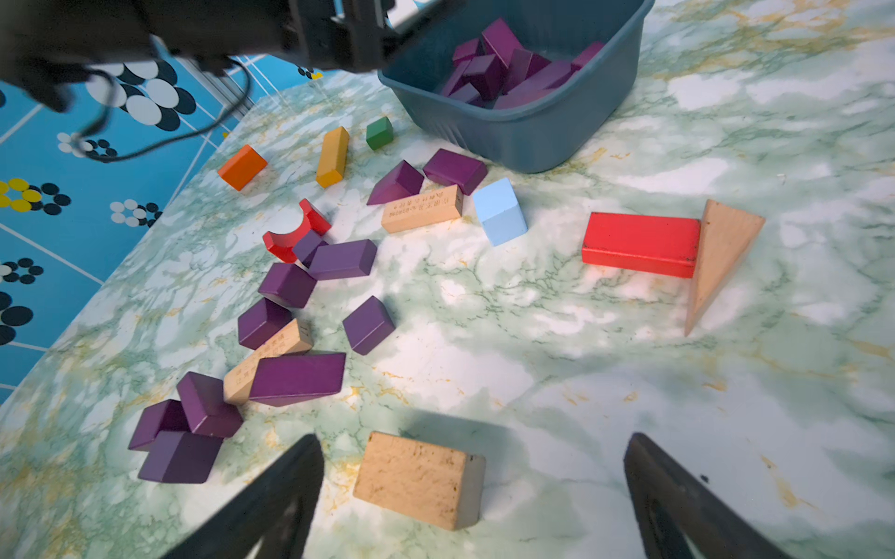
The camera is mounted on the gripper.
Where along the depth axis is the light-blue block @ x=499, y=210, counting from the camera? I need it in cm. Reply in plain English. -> From the lens, the light-blue block @ x=499, y=210 is about 21.8 cm away.
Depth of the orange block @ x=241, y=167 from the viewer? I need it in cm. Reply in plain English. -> In camera coordinates, the orange block @ x=241, y=167 has a depth of 45.7 cm.
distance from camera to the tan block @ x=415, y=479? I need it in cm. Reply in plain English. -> Along the camera's viewing axis, the tan block @ x=415, y=479 is 15.1 cm out.
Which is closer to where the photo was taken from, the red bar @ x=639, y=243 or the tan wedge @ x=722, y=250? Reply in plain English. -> The red bar @ x=639, y=243 and the tan wedge @ x=722, y=250 differ in depth, and the closer of them is the tan wedge.
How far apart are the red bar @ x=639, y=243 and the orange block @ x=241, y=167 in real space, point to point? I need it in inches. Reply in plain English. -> From the red bar @ x=639, y=243 to the orange block @ x=241, y=167 it is 20.7 in.
